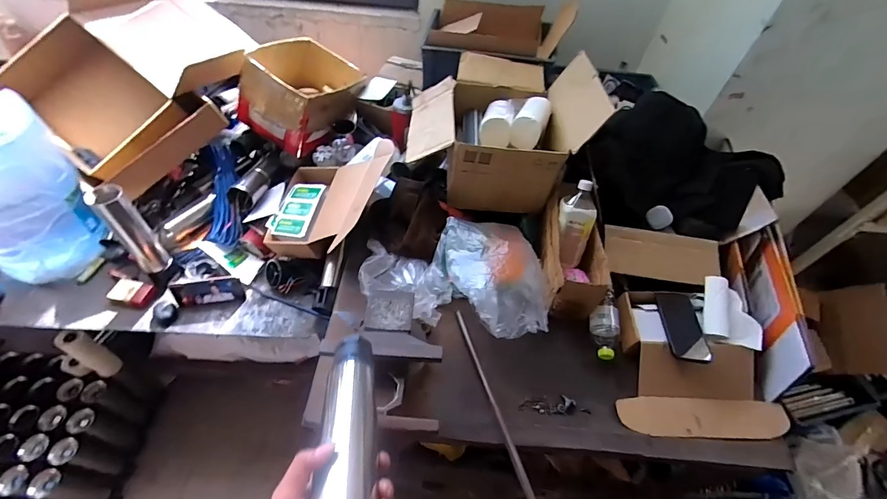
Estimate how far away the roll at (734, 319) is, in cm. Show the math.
Opposite edges: (724, 277), (724, 343)
Physical span ~ 14.9 cm
Apparent span = 343 - 277 = 66 px
Focal length ~ 390 px
Distance = focal length * physical span / apparent span = 390 * 14.9 / 66 = 88.0 cm
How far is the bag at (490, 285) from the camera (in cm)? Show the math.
Opposite edges: (453, 217), (545, 331)
Physical span ~ 33.2 cm
Apparent span = sqrt((545 - 453)**2 + (331 - 217)**2) = 146 px
Distance = focal length * physical span / apparent span = 390 * 33.2 / 146 = 88.7 cm
